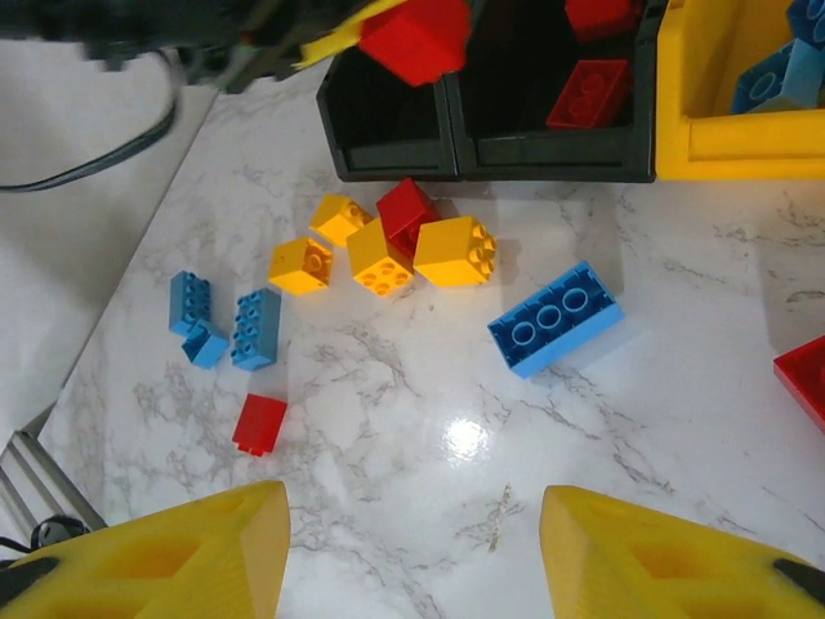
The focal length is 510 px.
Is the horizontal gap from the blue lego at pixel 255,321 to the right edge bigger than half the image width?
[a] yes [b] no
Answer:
a
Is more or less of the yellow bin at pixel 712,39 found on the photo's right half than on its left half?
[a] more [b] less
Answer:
a
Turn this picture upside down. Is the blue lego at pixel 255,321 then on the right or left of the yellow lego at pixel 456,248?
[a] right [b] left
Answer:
a
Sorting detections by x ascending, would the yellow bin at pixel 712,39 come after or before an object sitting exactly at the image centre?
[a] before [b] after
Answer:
b
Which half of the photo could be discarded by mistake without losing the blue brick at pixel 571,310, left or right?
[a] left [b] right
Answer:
a
